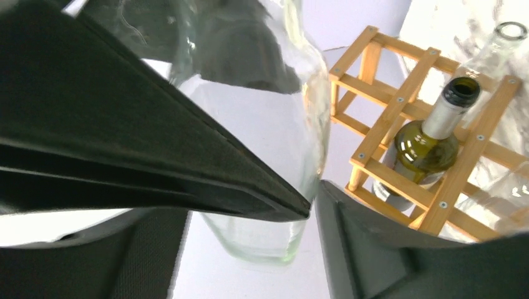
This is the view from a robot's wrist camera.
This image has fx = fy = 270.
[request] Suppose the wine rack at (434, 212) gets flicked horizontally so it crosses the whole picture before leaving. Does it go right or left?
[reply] Left.
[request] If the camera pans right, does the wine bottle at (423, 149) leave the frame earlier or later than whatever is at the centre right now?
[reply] Later.
